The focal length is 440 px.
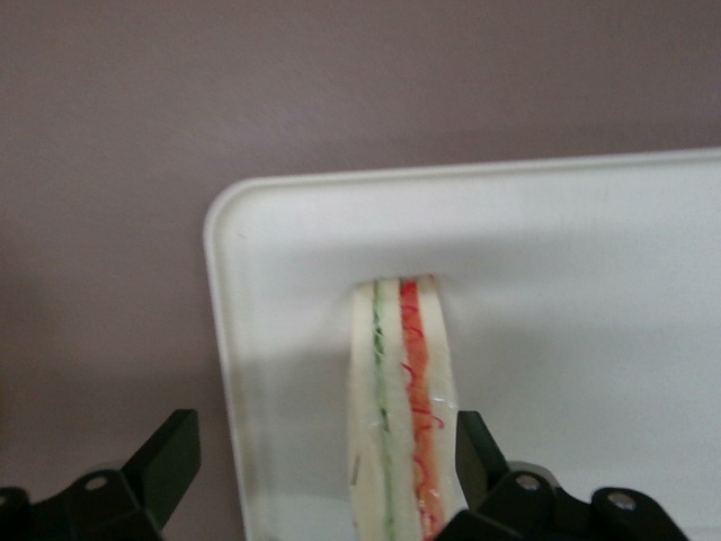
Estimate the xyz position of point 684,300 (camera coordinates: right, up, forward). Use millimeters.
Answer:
(194, -14, 262)

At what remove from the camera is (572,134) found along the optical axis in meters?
0.24

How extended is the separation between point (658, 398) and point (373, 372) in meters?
0.19

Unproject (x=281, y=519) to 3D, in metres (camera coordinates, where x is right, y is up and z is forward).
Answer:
(-0.055, -0.163, 0.292)

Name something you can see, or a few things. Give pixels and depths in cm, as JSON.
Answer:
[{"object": "sandwich", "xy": [402, 406], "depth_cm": 21.3}, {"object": "tray", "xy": [586, 225], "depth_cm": 25.4}]

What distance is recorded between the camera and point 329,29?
237 millimetres

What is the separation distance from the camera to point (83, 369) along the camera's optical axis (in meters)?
0.28

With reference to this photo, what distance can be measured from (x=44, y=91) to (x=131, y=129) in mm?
51

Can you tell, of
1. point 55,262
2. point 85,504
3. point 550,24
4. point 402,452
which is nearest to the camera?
point 85,504

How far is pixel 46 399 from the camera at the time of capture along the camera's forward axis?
280mm

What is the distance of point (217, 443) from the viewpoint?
0.28 meters

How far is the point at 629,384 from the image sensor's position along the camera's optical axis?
0.27m

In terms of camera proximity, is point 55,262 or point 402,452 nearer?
point 402,452

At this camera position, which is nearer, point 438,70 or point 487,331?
point 438,70

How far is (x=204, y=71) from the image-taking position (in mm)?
242

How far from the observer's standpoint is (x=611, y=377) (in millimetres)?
272

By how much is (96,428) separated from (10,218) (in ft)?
0.46

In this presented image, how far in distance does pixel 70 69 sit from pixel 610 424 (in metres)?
0.39
